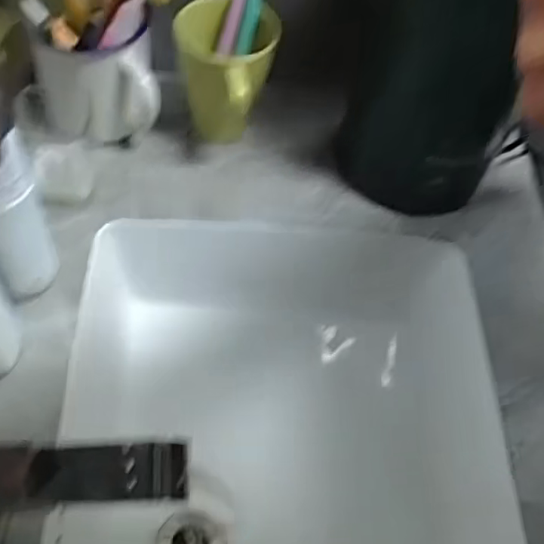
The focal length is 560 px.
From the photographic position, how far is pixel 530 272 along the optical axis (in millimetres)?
524

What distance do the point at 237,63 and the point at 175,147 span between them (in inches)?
4.34

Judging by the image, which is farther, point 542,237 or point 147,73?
point 542,237

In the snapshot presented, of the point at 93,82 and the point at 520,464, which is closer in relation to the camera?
the point at 520,464

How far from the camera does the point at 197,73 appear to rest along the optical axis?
0.484m

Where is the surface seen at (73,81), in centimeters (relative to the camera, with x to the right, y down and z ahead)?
(-16.4, -15.5, 47.4)

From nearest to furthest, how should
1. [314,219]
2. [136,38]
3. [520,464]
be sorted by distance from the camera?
[520,464] → [136,38] → [314,219]

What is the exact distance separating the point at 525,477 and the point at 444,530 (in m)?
0.108

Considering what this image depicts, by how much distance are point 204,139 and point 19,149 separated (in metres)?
0.256

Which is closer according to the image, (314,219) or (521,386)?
(521,386)

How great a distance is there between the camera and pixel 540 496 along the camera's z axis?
0.402 metres

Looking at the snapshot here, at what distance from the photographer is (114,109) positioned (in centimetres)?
50.5

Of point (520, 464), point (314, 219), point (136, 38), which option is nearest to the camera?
point (520, 464)

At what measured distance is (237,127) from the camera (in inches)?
21.14

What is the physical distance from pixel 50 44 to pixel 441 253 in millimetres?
365

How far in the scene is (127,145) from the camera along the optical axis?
0.543 meters

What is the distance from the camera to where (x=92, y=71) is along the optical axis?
0.469 meters

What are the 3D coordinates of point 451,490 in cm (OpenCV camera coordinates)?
(15.7, 19.4, 49.3)

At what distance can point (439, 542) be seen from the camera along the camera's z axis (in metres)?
0.476

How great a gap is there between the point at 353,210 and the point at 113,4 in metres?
0.265

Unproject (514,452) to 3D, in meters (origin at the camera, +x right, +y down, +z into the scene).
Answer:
(0.178, 0.134, 0.422)

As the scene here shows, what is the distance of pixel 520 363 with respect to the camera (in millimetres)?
459

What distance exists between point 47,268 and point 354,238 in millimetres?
262
